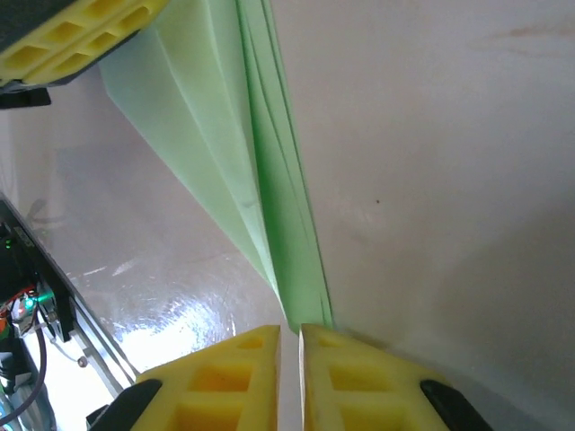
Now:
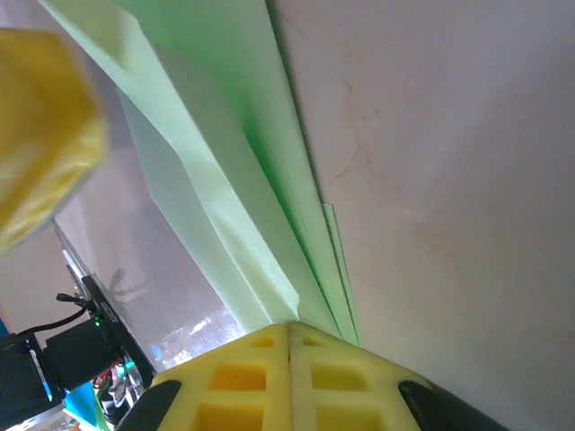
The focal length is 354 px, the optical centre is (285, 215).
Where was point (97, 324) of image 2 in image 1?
[8, 247]
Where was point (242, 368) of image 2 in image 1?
moved
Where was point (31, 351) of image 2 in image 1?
out of view
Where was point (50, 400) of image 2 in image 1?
out of view
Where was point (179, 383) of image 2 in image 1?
on the gripper
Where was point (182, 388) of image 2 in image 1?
on the gripper
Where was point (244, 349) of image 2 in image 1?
on the gripper
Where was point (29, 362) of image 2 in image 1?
out of view
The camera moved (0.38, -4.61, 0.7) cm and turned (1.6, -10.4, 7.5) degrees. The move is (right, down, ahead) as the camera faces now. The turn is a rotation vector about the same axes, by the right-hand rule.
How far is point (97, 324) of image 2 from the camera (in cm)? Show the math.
Match in image 1: (8, 247)
Lens distortion: small
Without the rotation = (8, 247) rotated by (-1.6, 10.4, -7.5) degrees = (105, 281)
Parallax in y = 281 - 324 = -43 px
Pixels from centre = 281 - 215 = 66 px
Depth = (focal length × move down - pixels from centre × move ahead) / parallax = (354 × (-4.61) - 66 × 0.7) / (-43) = (-1631.94 - 46.2) / (-43) = -1678.14 / (-43) = 39.0 cm
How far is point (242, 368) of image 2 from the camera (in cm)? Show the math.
Match in image 1: it moved, so can't triangulate
Estimated depth ≈ 7.2 cm
